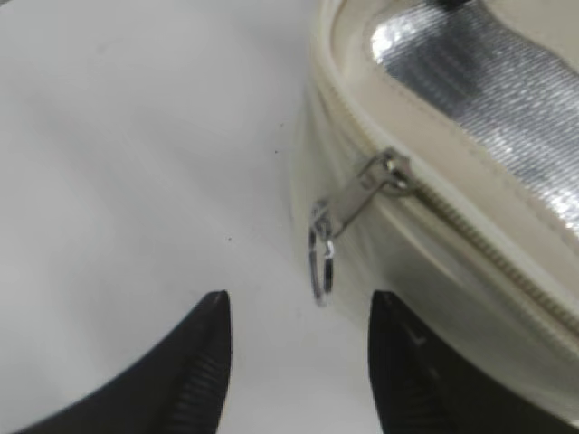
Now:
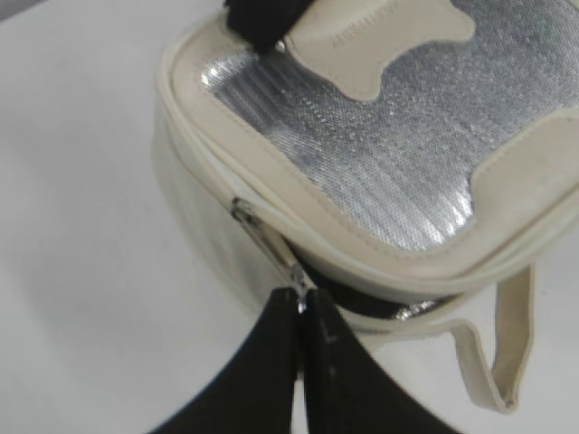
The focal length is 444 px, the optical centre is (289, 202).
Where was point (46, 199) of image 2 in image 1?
[98, 210]
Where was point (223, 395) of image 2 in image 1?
on the gripper
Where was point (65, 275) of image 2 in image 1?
[134, 308]
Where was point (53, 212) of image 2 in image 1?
[109, 227]
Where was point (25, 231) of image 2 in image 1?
[77, 251]
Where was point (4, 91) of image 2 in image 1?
[27, 74]
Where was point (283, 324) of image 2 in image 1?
on the gripper
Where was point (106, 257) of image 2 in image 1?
[182, 283]
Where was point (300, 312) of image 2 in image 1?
on the gripper
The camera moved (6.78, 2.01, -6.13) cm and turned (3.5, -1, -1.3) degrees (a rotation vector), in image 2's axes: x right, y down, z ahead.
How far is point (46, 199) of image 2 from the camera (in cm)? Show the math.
Same point in image 1: (98, 210)
Lens distortion: small
Without the rotation = (98, 210) rotated by (-3.5, 1, 1.3) degrees = (106, 233)
Shift in x = 106 - 46 = 60 px
Pixels from centre = 106 - 289 = -183 px
Depth = (focal length * move right - pixels from centre * move ahead) / shift = (444 * 6.78 - (-183) * (-6.13)) / 60 = (3010.32 - 1121.79) / 60 = 1888.53 / 60 = 31.5 cm
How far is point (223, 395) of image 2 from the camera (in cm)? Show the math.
Same point in image 1: it moves with the camera, so can't triangulate
Depth by eye ~ 7.2 cm
